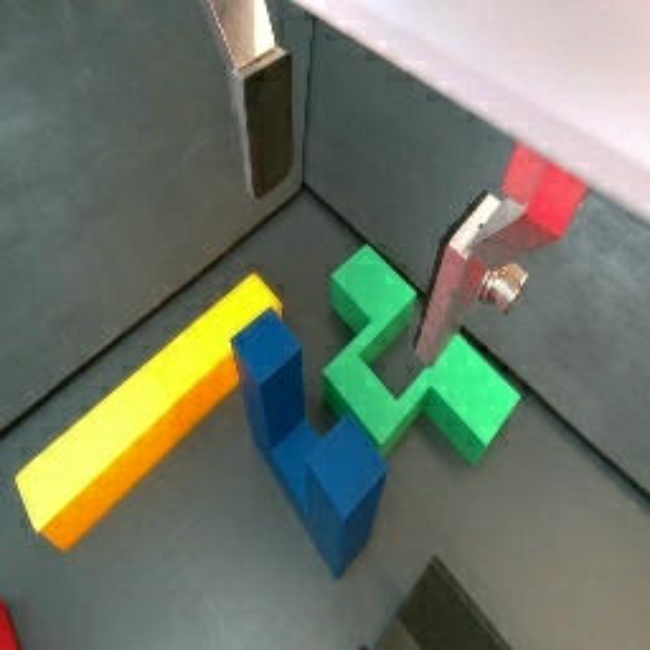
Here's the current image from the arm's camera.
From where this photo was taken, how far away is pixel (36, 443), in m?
0.306
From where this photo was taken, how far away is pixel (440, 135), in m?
0.334
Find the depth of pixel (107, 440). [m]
0.268
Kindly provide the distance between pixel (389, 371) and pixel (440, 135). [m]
0.156
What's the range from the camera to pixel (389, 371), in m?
0.337
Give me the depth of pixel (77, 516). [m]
0.262
